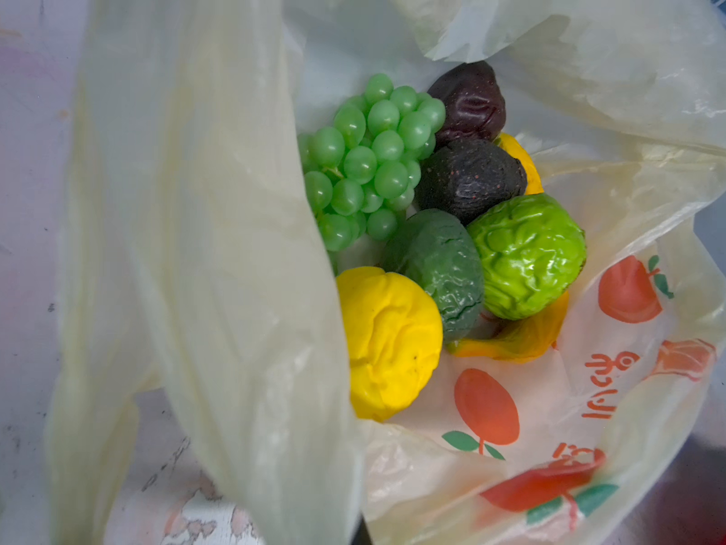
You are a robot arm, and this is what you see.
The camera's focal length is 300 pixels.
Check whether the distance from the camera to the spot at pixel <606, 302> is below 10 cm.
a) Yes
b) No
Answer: b
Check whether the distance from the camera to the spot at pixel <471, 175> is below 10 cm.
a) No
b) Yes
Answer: a
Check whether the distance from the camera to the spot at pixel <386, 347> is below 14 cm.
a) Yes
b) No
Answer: a
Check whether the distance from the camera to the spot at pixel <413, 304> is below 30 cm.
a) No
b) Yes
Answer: b
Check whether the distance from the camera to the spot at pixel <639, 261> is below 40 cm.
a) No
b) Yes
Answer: b
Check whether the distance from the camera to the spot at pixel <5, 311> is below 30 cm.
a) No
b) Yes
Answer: b
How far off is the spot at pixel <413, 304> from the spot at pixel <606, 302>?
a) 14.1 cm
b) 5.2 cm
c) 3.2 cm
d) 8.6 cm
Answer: a
